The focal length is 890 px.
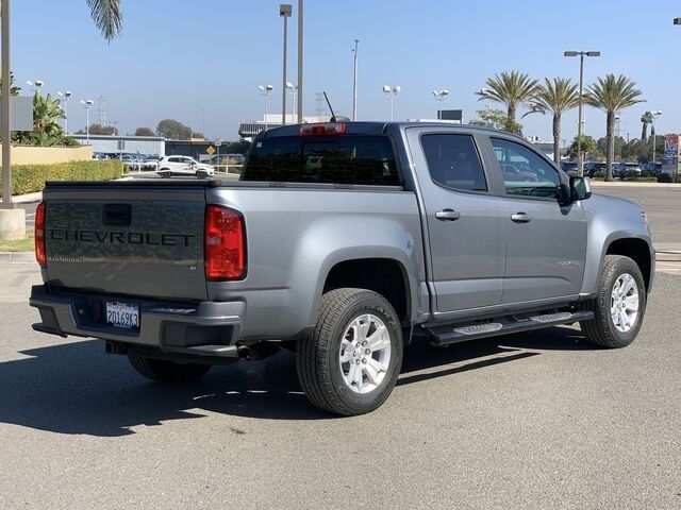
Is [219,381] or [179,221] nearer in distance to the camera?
[179,221]

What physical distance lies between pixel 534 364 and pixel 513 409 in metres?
1.56

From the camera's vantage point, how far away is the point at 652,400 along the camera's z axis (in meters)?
6.46

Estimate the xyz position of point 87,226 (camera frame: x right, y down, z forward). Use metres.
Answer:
(-1.65, -0.18, 5.77)

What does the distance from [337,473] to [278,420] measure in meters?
1.14

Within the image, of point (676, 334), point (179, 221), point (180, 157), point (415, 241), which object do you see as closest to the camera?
point (179, 221)

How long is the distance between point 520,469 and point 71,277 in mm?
3142

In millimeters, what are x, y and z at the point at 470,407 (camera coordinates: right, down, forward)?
(917, 1074, 6234)

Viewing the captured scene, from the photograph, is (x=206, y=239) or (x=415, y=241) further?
(x=415, y=241)

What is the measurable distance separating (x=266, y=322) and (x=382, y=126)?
6.52 ft

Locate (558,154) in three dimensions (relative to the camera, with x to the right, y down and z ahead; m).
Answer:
(16.26, -7.52, 66.25)

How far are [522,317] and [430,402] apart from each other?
58.7 inches

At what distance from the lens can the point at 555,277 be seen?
296 inches

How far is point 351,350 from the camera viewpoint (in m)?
5.90

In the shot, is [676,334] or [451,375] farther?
[676,334]

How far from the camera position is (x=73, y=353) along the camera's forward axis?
315 inches

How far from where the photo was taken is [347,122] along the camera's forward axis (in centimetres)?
688

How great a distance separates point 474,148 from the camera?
7.05 metres

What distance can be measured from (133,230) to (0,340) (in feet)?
12.0

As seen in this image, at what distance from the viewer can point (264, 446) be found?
17.5 feet

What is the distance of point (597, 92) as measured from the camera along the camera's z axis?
67.5 meters

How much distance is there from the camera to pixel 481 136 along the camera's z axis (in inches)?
280

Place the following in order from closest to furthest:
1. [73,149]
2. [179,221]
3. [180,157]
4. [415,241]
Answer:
1. [179,221]
2. [415,241]
3. [73,149]
4. [180,157]
